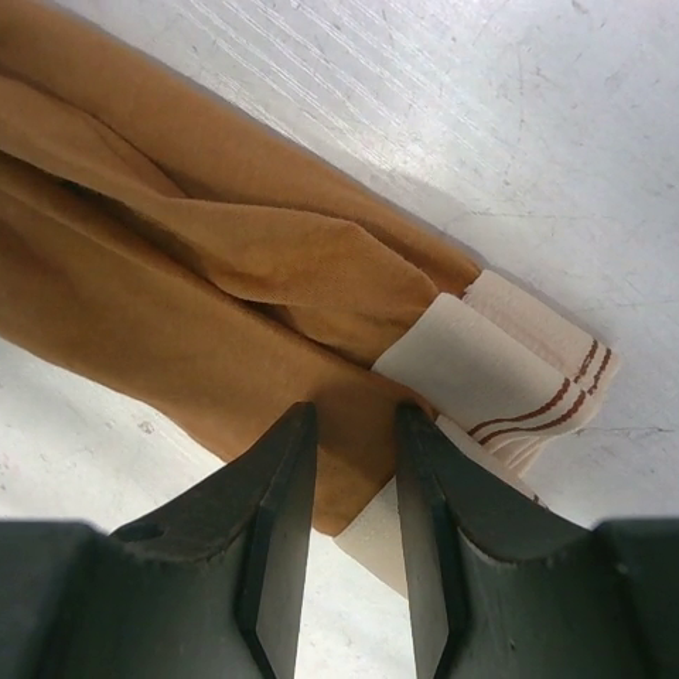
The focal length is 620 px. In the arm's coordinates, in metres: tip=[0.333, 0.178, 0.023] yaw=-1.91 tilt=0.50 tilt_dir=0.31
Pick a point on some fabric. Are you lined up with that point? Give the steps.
Fabric: pixel (86, 205)
Going straight down, the gripper lands at: (355, 413)
Offset right in the picture ≈ -0.071 m
Offset up in the picture ≈ 0.044 m
Picture right, in the arm's axes = (cos(yaw), sin(yaw)) = (cos(-1.91), sin(-1.91)) = (-0.333, -0.943)
Picture up, in the arm's axes = (-sin(yaw), cos(yaw)) = (0.943, -0.333)
Move = offset right · picture right + offset up · picture up = -0.071 · (-0.333, -0.943) + 0.044 · (0.943, -0.333) = (0.065, 0.052) m
Goal = tip + move = (0.333, 0.178) + (0.065, 0.052) = (0.398, 0.230) m
Distance to move = √(0.065² + 0.052²) = 0.083 m
Lined up (within 0.02 m)? 0.083 ≥ 0.02, so no
